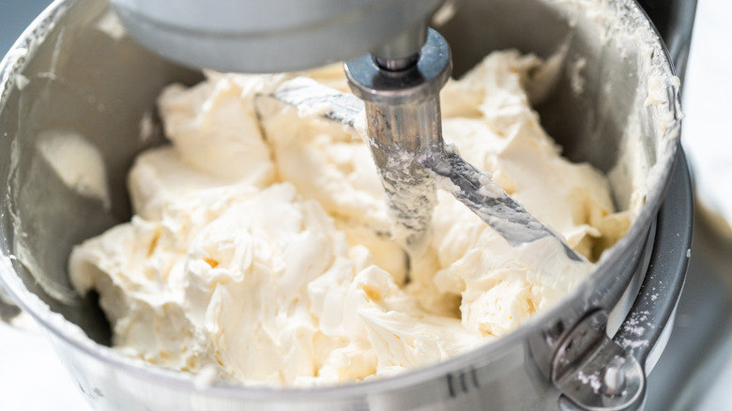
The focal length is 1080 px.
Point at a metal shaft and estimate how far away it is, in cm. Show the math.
Position in the image: (405, 130)
Endpoints: (411, 252), (430, 29)
Size in the image = sqrt((430 - 411)**2 + (252 - 29)**2) = 224 px
Physical size ~ 7.5 cm
Depth = focal length * physical size / size in the image = 1080 * 7.5 / 224 = 36.2 cm
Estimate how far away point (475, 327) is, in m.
0.408
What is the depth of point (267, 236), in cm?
44.4
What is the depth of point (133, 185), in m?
0.491
